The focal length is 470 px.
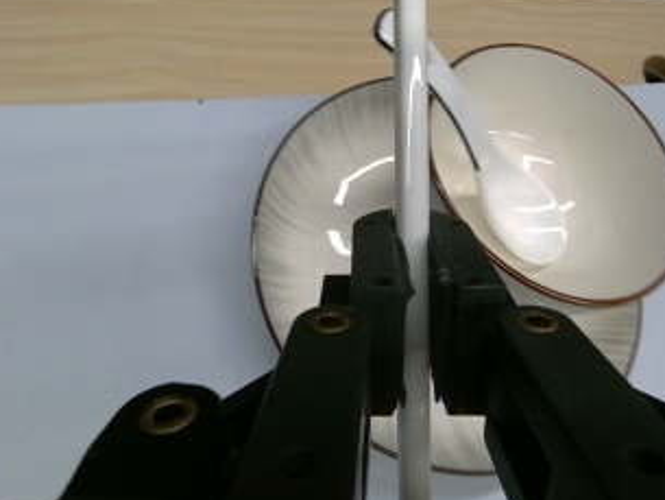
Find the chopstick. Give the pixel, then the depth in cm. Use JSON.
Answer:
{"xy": [410, 121], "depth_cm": 9.5}

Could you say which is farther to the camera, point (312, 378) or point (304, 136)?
point (304, 136)

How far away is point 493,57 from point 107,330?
0.191m

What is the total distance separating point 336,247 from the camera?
21.7 centimetres

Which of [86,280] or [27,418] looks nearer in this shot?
[27,418]

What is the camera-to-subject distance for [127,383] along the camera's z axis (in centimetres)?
19.0

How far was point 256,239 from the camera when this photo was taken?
0.616 feet

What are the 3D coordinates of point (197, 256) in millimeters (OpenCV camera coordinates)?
(-58, 3, 213)

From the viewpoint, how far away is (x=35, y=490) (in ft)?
0.569

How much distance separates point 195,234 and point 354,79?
0.461 ft

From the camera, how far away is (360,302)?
0.078 metres

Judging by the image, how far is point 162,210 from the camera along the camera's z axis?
0.714 ft

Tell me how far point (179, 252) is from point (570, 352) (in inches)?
7.07

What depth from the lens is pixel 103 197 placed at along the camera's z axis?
0.215m

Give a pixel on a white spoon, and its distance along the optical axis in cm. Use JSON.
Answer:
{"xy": [502, 186], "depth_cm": 20.1}

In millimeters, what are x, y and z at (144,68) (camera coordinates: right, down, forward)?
(-100, -98, 264)

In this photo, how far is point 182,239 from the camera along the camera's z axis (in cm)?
21.5

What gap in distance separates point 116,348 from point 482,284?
0.537 feet

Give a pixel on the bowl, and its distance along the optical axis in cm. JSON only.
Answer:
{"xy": [589, 173], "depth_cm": 20.3}

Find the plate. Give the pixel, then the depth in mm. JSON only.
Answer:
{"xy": [295, 230], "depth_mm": 209}

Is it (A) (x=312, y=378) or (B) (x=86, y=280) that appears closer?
(A) (x=312, y=378)
